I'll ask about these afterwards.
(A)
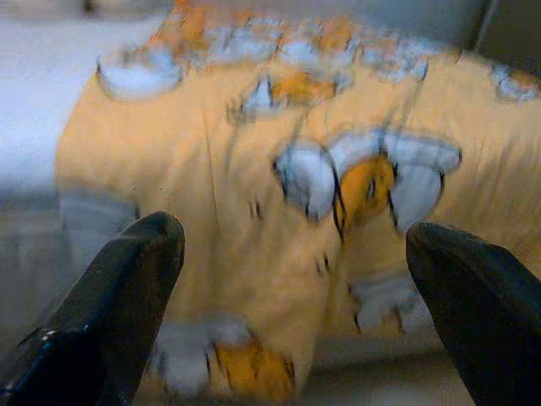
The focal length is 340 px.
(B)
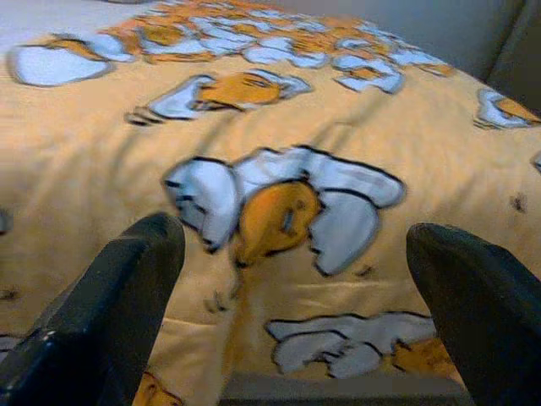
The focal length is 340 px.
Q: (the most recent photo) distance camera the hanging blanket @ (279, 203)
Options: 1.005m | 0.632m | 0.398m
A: 0.398m
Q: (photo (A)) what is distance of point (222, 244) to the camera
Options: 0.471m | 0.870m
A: 0.471m
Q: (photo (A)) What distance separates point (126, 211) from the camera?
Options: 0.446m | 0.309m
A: 0.446m
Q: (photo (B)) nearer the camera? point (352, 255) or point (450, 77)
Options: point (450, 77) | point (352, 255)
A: point (352, 255)
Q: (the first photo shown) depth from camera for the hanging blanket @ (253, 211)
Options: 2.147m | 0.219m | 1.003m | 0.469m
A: 0.469m
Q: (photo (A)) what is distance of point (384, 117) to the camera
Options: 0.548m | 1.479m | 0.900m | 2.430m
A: 0.548m
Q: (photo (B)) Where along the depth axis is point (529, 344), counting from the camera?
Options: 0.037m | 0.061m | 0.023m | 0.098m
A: 0.061m
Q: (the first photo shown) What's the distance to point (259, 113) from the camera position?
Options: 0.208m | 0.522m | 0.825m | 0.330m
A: 0.522m
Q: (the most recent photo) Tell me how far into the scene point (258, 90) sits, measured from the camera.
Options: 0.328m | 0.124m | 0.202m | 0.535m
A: 0.535m
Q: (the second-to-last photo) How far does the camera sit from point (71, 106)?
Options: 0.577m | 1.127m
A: 0.577m
